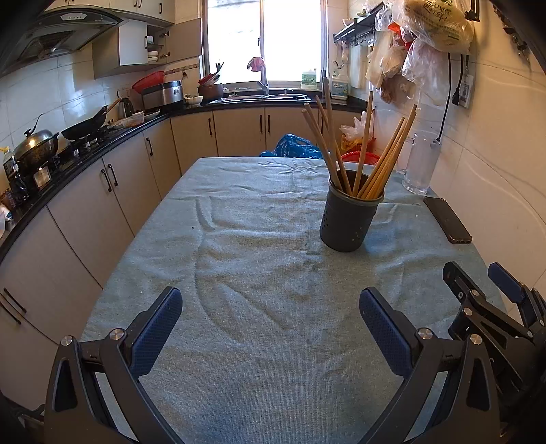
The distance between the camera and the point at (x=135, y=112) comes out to 136.7 centimetres.
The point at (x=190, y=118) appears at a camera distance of 131.1 centimetres.
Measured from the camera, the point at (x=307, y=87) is 159.2 centimetres away.
